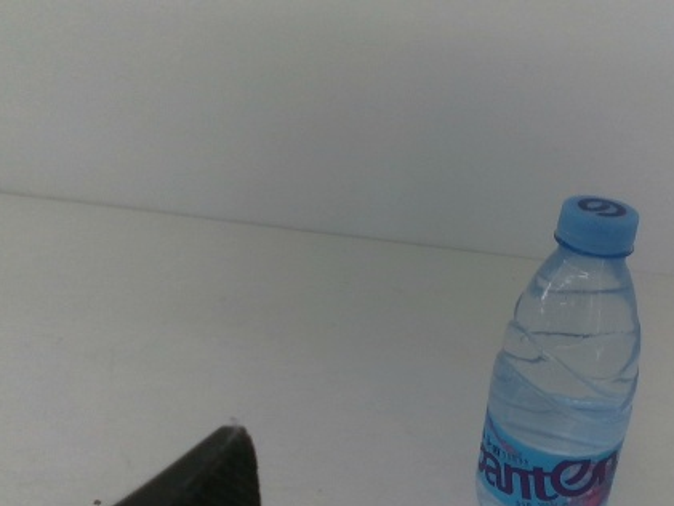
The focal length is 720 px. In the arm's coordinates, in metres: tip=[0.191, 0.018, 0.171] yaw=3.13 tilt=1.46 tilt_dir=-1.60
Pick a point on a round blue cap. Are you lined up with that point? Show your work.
Round blue cap: pixel (597, 223)
Spot straight below the gripper: below the image
Error right in the image ≈ 0.056 m
Error up in the image ≈ 0.170 m
Image right, in the arm's axes = (cos(yaw), sin(yaw)) = (cos(3.13), sin(3.13)) = (-1.000, 0.012)
Image up, in the arm's axes = (-sin(yaw), cos(yaw)) = (-0.012, -1.000)
Move = error right · image right + error up · image up = 0.056 · (-1.000, 0.012) + 0.170 · (-0.012, -1.000) = (-0.058, -0.169) m
Goal = tip + move = (0.191, 0.018) + (-0.058, -0.169) = (0.133, -0.151) m
Distance to move = √((-0.058)² + (-0.169)²) = 0.179 m
Lined up (within 0.02 m)? 0.179 ≥ 0.02, so no
